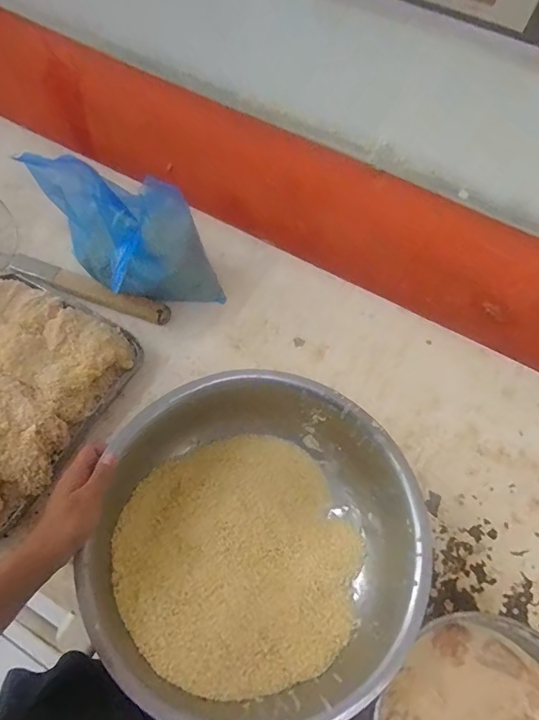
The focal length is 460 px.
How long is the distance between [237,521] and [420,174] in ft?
1.96

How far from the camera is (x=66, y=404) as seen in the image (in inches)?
24.18

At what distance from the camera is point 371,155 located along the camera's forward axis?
77.2 centimetres

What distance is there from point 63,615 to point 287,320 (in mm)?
543

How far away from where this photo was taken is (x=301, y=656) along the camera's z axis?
513mm

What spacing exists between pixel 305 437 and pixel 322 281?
0.30 m

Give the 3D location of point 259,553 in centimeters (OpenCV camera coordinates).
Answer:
(-1.4, 25.5, 58.5)

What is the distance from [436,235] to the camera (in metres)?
0.89

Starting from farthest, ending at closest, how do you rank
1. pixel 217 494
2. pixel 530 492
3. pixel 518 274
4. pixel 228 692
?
pixel 518 274 → pixel 530 492 → pixel 217 494 → pixel 228 692

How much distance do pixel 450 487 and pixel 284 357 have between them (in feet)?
1.04

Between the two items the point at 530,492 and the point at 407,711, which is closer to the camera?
the point at 407,711

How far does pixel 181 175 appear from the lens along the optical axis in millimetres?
1201

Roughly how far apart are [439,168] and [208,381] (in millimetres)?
491

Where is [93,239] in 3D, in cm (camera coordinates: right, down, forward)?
(-26.7, -18.1, 68.5)

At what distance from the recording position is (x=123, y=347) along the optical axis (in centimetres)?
67.3

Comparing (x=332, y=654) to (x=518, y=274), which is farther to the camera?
(x=518, y=274)

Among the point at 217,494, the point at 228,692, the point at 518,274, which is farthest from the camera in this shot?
the point at 518,274

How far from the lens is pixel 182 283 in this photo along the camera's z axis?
0.74 metres

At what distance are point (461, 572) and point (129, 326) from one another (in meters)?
0.61

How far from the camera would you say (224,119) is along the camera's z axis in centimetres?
117.3

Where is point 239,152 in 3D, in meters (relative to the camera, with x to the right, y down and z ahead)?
(-0.080, -0.528, 1.198)

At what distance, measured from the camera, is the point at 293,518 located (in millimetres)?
607

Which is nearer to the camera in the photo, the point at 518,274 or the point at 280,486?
the point at 280,486
